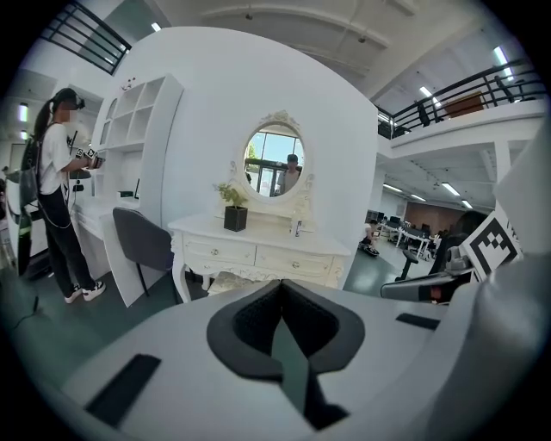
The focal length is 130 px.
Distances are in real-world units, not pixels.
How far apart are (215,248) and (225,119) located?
0.97 metres

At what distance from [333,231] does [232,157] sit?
100.1 cm

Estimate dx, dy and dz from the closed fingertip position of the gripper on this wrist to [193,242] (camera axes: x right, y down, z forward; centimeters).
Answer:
(-43.4, 6.9, 47.4)

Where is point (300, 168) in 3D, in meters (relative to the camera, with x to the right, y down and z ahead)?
(0.171, -0.375, 0.924)

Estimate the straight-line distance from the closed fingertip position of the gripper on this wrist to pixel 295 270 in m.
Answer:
0.56

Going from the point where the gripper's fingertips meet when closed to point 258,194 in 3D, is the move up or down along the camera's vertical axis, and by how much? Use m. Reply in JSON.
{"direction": "up", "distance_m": 0.227}

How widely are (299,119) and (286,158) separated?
0.34 metres

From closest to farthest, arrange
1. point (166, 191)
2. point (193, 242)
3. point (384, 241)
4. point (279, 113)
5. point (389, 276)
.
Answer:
point (193, 242), point (279, 113), point (166, 191), point (389, 276), point (384, 241)

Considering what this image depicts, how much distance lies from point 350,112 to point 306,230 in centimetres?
106.7

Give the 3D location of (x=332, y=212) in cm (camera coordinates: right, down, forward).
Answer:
(44.9, -4.9, 99.6)

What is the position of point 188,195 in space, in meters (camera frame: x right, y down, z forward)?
(-0.746, -0.188, 0.950)

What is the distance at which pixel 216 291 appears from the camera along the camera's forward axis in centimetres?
65.8

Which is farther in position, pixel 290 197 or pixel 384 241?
pixel 384 241

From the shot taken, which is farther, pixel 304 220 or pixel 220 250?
pixel 304 220

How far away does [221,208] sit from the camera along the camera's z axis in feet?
2.68

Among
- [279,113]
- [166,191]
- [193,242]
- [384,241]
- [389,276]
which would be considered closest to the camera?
[193,242]

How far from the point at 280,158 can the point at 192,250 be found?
0.83m

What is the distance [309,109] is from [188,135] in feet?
3.34

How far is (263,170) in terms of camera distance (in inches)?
36.35

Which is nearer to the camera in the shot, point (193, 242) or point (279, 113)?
point (193, 242)

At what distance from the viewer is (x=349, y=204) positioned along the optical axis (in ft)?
3.27

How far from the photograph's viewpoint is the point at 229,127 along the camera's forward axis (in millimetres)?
846

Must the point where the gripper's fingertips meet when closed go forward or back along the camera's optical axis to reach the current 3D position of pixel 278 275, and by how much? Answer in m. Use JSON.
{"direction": "forward", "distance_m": 0.518}

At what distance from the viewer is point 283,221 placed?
3.011 feet

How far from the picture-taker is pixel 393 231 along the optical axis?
3.97 m

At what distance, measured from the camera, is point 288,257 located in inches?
23.88

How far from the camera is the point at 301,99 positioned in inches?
31.36
